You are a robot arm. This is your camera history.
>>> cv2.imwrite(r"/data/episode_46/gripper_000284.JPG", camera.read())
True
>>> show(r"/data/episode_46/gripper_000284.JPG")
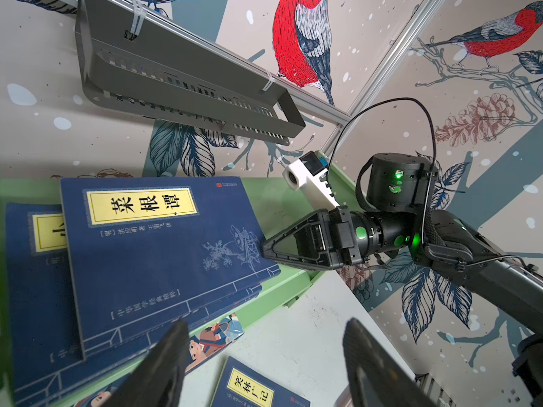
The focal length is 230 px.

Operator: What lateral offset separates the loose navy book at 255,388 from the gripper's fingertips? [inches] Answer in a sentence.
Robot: The horizontal offset in the image from the tool tip to the loose navy book at 255,388 is 0.7 inches left.
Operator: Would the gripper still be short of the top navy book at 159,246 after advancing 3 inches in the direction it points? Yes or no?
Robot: yes
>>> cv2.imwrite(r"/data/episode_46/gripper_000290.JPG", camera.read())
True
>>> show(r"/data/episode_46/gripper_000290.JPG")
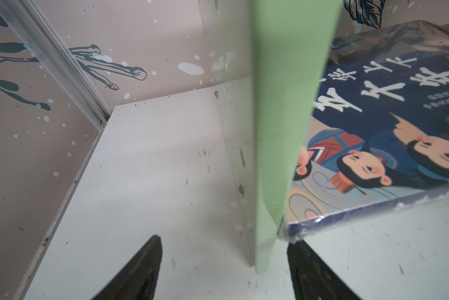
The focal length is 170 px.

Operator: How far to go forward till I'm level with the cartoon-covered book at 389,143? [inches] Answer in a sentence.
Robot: The approach-axis offset between the TCP and the cartoon-covered book at 389,143 is 1.0 inches.
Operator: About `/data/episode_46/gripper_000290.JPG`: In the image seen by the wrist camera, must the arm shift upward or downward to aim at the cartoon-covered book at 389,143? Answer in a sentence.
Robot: In the camera picture, the vertical way to aim at the cartoon-covered book at 389,143 is up.
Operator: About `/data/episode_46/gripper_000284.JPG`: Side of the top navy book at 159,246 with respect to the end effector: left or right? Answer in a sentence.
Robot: The lateral correction needed for the top navy book at 159,246 is to the left.
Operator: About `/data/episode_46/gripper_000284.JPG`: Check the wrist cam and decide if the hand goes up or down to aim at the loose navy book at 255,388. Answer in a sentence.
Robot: In the wrist camera image, pointing straight at the loose navy book at 255,388 requires the gripper to move down.
